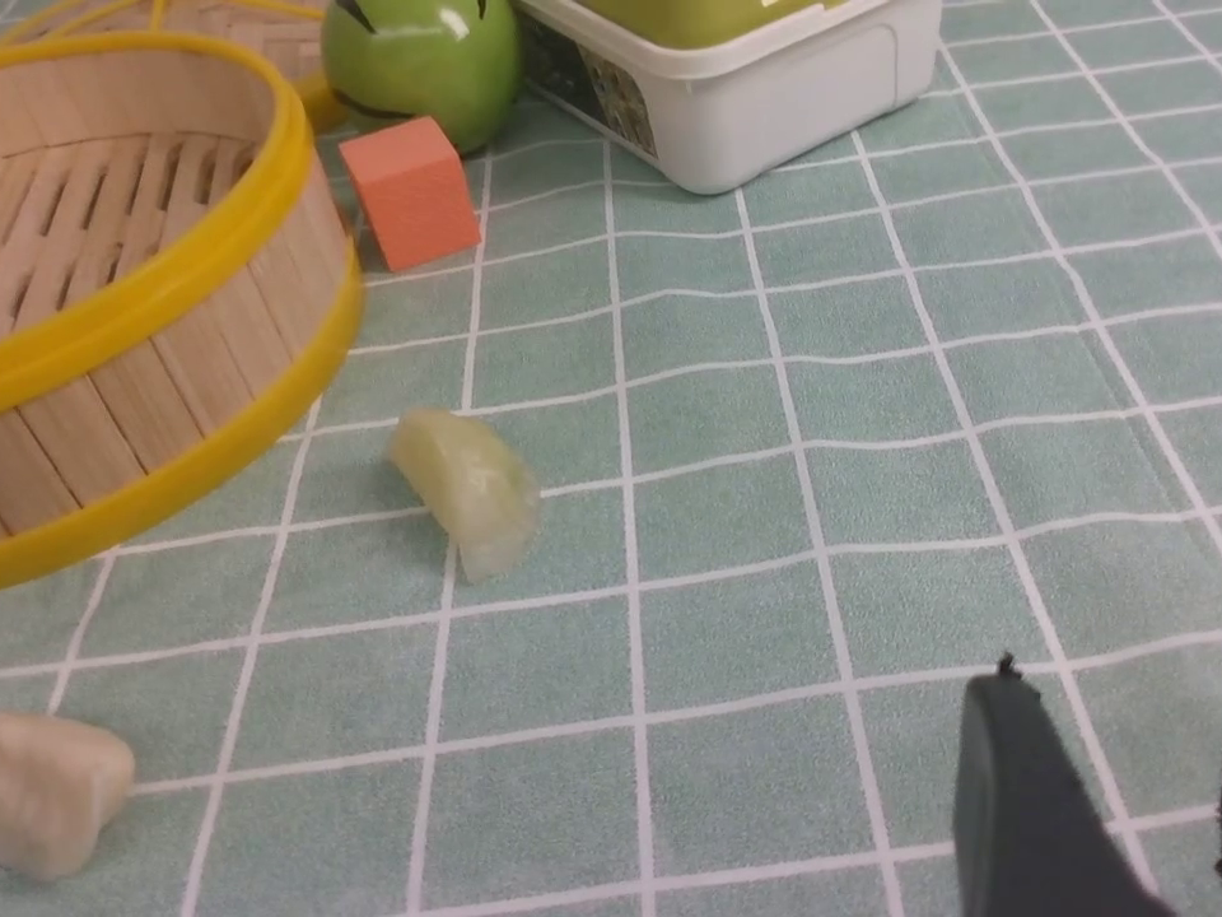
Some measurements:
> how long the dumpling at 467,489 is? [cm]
5.0 centimetres
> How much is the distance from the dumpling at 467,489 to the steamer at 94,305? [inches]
4.2 inches
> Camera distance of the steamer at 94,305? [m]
0.297 metres
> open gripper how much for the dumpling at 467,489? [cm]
2.8 centimetres
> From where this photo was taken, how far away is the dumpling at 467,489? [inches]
11.9 inches
